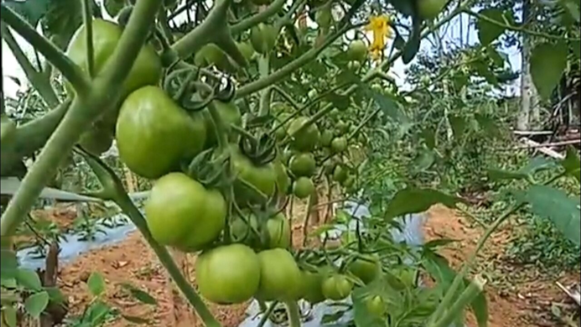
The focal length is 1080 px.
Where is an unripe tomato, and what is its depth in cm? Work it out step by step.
Location: (105, 51)
Endpoints: (72, 35), (160, 77)
Apparent span = sqrt((160 - 72)^2 + (77 - 35)^2) = 98 px
True span: about 6.6 cm
Distance from the camera = focal length * true span / apparent span = 1080 * 6.6 / 98 = 72.7 cm
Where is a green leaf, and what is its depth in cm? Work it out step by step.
Location: (418, 201)
Endpoints: (387, 206), (461, 199)
Apparent span = sqrt((461 - 387)^2 + (206 - 199)^2) = 74 px
True span: about 6.1 cm
Distance from the camera = focal length * true span / apparent span = 1080 * 6.1 / 74 = 89.0 cm
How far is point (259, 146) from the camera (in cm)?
90.1
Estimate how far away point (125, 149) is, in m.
0.767
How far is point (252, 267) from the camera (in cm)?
84.3
